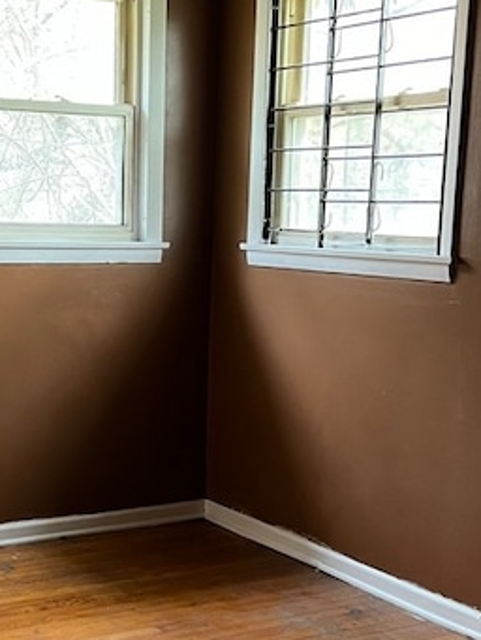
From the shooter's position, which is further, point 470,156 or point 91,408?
point 91,408

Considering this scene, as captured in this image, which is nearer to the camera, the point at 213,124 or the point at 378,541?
the point at 378,541

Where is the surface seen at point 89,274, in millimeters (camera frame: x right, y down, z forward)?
(-617, -181, 4653)

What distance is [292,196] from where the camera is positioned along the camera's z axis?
15.3 ft

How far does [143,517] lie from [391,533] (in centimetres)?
127

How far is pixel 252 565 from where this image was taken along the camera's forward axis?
14.5 feet

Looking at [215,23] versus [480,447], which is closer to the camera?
[480,447]

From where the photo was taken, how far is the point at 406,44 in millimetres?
4044

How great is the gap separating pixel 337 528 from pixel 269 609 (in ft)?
1.76

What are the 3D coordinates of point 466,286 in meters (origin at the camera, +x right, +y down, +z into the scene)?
(0.72, -0.10, 3.76)

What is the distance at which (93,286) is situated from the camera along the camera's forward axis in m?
4.67

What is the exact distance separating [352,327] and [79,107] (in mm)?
1396

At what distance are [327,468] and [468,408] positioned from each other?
785mm

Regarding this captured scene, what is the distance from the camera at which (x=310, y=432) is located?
445 centimetres

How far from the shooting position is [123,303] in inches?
187

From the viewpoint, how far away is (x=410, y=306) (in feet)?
13.0

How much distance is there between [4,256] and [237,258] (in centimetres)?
99

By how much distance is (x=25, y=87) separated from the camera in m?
4.48

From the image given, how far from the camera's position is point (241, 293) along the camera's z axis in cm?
481

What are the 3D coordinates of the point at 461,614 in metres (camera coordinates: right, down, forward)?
(0.73, 0.97, 3.76)

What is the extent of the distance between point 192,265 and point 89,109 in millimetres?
790
